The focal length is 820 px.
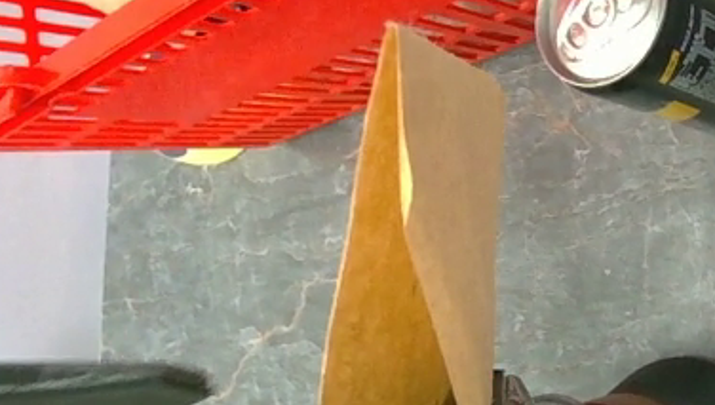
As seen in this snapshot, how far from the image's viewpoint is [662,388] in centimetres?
35.8

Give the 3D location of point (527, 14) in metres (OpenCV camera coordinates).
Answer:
(0.088, -0.095, 0.421)

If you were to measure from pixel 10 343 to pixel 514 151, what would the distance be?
0.55 meters

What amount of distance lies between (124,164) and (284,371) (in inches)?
10.65

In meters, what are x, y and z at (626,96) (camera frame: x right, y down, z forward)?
(0.101, -0.040, 0.301)

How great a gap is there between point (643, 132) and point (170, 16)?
246 mm

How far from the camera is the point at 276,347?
0.63 meters

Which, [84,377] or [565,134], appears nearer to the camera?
[84,377]

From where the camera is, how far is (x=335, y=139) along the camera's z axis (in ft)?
1.96

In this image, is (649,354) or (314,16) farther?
(649,354)

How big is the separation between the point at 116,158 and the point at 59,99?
1.334 ft

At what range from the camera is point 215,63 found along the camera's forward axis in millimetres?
417

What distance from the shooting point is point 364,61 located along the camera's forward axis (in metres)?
0.46

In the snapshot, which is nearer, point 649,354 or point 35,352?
point 649,354

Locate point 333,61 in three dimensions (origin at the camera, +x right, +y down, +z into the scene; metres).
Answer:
(-0.010, -0.072, 0.448)

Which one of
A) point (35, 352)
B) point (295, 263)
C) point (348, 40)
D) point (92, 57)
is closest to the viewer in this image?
point (92, 57)

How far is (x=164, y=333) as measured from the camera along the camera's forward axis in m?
0.74

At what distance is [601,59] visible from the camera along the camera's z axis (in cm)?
29.1

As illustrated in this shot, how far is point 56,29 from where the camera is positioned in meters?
0.56

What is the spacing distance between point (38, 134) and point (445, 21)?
22.9 cm

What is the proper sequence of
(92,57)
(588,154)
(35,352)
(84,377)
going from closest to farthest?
(84,377)
(92,57)
(588,154)
(35,352)

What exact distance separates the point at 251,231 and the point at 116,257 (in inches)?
7.64

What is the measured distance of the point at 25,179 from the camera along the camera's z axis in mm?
811
